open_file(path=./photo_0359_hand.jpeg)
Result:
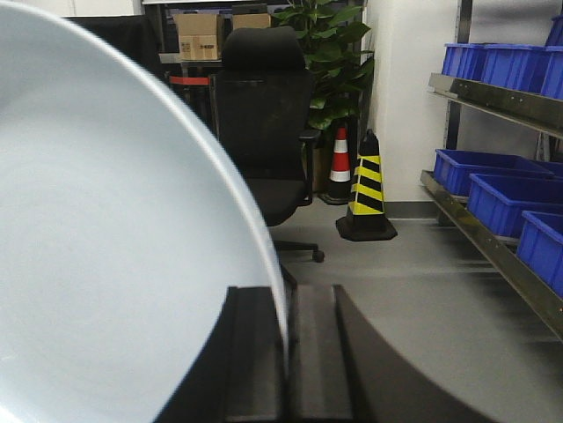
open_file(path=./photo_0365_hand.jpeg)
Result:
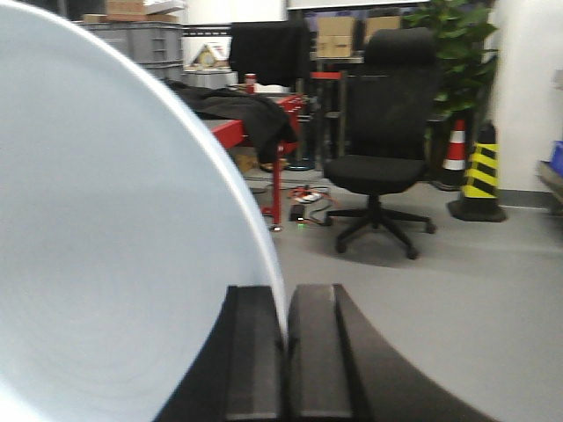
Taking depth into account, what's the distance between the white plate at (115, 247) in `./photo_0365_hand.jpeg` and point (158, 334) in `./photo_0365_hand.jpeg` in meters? 0.033 m
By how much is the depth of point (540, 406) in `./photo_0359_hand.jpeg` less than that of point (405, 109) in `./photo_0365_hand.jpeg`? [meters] 0.824 m
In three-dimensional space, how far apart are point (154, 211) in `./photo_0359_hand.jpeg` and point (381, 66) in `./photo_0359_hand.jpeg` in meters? 2.558 m
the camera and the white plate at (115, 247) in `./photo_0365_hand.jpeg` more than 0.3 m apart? No
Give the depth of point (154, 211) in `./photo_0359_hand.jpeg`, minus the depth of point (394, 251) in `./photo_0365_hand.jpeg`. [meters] -2.217 m
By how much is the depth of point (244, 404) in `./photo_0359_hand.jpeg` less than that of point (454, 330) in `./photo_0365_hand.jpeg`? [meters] 1.693 m
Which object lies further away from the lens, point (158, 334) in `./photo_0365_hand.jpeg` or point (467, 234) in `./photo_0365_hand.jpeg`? Point (467, 234) in `./photo_0365_hand.jpeg`
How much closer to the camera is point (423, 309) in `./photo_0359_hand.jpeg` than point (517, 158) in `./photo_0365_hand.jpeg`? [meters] 0.955 m
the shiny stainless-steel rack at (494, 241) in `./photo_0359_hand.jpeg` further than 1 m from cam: Yes
